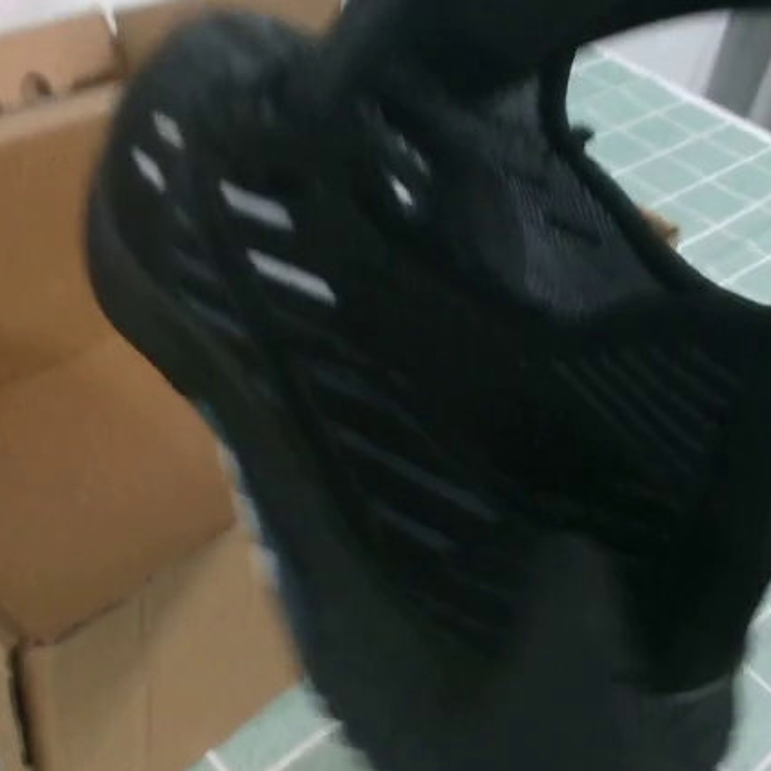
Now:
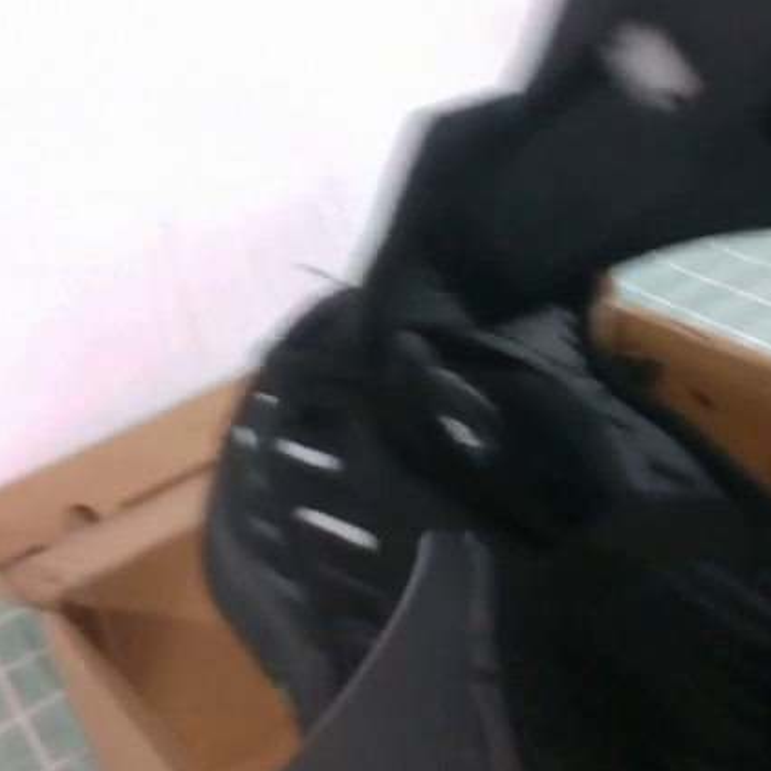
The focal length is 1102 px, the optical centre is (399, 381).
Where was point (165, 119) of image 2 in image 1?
out of view
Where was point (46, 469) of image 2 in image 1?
out of view
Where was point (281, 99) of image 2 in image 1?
out of view
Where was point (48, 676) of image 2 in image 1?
out of view
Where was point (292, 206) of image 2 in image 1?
out of view
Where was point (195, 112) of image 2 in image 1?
out of view
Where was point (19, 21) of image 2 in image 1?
out of view
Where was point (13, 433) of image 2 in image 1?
out of view
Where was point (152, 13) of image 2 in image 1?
out of view
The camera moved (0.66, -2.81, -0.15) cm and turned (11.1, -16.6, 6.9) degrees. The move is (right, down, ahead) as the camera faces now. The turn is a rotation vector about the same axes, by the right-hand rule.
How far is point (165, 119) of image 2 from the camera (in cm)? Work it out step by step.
Same point in image 1: out of view, so can't triangulate
Estimated depth ≈ 63.5 cm
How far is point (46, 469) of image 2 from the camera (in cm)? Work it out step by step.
Same point in image 1: out of view, so can't triangulate
Estimated depth ≈ 62.9 cm
